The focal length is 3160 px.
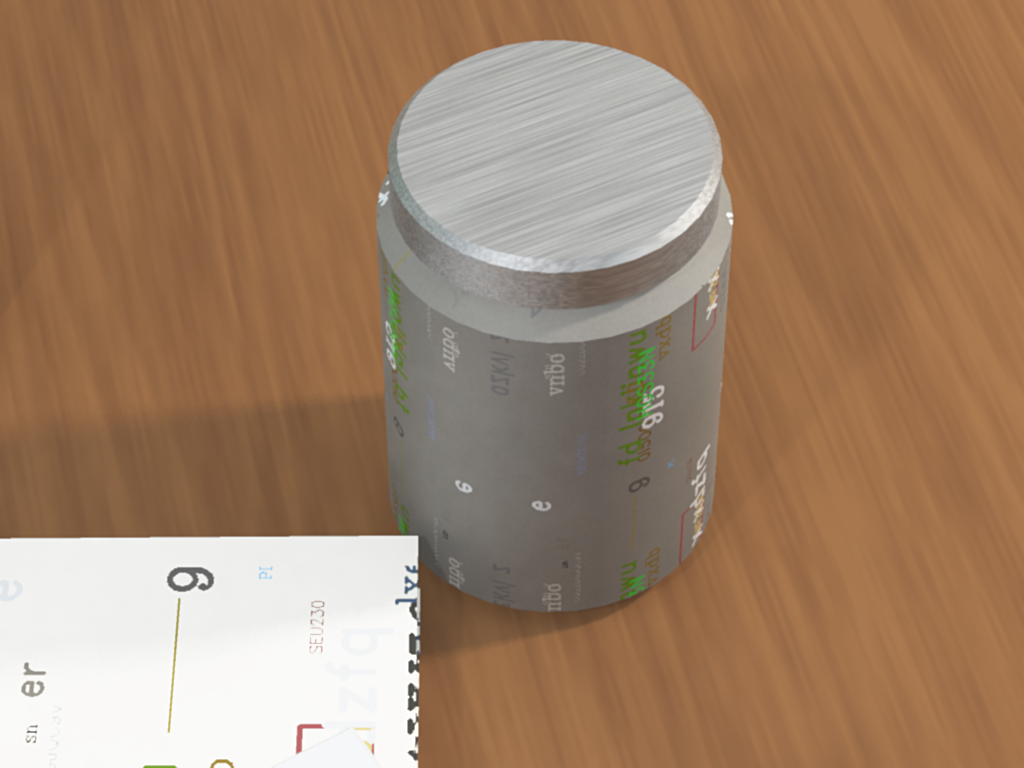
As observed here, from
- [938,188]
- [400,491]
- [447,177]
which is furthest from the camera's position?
[938,188]

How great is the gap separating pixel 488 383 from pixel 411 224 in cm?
3.9

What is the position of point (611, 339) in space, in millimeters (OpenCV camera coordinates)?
(21, -9, 671)

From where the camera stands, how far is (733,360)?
0.799m

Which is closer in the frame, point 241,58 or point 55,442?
point 55,442

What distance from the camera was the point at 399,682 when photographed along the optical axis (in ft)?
2.316

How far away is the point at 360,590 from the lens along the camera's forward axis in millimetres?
723

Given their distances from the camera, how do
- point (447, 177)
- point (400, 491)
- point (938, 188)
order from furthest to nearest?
1. point (938, 188)
2. point (400, 491)
3. point (447, 177)

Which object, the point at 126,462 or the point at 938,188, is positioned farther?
the point at 938,188

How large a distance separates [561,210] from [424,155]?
0.034 m

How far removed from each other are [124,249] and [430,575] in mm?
136

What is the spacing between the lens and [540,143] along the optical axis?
0.681 meters

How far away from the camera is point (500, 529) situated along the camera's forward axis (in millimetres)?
718

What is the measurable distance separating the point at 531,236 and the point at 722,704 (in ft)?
0.429

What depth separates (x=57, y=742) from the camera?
69.5cm

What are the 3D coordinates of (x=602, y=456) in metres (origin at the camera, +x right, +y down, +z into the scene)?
(0.020, 0.016, 0.699)

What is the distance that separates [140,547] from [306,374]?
0.273 ft

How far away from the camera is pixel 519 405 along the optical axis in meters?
0.685

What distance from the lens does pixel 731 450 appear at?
0.779 metres

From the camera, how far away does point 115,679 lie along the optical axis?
70.7cm

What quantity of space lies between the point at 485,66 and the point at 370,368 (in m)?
0.123

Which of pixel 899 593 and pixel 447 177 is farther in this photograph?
pixel 899 593

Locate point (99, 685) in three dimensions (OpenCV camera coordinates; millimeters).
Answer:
(-92, 67, 706)
